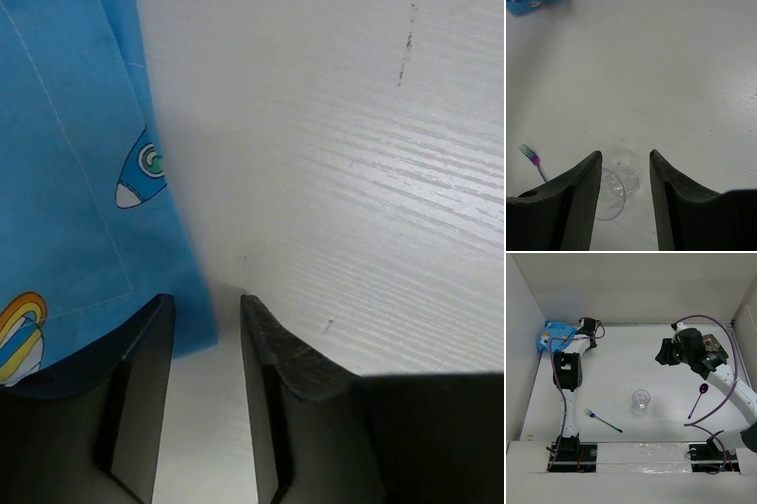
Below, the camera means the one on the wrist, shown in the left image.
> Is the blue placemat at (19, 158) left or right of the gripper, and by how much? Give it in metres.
Left by 0.064 metres
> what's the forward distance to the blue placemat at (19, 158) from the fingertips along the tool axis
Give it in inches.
1.4 inches
